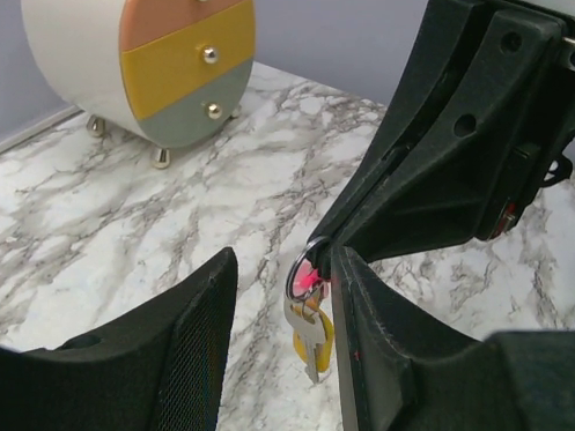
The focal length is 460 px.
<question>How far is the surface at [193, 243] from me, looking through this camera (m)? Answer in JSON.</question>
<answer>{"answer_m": 0.511}</answer>
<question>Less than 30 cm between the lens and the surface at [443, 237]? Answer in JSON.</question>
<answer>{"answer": true}</answer>
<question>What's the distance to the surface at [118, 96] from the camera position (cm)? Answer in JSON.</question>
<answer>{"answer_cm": 49.9}</answer>
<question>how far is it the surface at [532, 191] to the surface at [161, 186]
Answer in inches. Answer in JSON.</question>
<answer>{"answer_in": 18.3}</answer>
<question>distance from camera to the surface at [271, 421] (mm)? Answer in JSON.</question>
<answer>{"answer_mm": 375}</answer>
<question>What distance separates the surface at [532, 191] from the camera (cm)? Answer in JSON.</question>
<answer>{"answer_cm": 19.7}</answer>
